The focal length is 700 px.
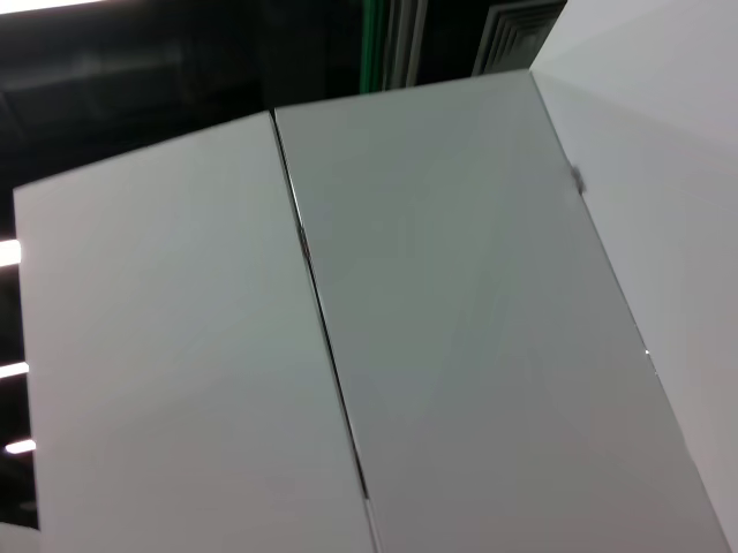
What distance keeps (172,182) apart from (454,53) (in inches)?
100.61

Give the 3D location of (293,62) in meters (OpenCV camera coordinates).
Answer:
(-0.376, -0.985, 3.176)

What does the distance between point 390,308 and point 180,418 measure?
0.971ft

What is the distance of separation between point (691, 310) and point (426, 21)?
2.19 metres

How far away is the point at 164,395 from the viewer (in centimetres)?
87.1

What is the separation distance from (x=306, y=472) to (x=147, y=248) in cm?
37.5

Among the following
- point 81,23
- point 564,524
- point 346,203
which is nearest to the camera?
point 564,524

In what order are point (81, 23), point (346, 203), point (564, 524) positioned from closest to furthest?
1. point (564, 524)
2. point (346, 203)
3. point (81, 23)

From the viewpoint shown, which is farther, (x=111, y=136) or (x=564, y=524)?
(x=111, y=136)

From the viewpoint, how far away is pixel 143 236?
0.96m

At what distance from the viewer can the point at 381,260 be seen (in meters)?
0.94

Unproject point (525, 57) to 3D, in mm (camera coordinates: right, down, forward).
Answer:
(706, -1061, 3337)

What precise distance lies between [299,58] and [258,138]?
228.9cm

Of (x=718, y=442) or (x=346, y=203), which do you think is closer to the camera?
(x=718, y=442)

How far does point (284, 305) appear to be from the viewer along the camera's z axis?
0.91 meters

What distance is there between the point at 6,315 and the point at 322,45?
2.45 metres

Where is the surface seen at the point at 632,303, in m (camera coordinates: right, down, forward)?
(0.339, 0.031, 0.931)

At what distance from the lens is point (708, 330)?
0.81 meters

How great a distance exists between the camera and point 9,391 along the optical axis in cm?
443.3

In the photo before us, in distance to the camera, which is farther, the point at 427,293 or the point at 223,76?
the point at 223,76

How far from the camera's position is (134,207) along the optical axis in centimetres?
97.6

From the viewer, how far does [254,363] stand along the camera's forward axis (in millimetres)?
883

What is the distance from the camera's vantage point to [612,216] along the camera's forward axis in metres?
0.95
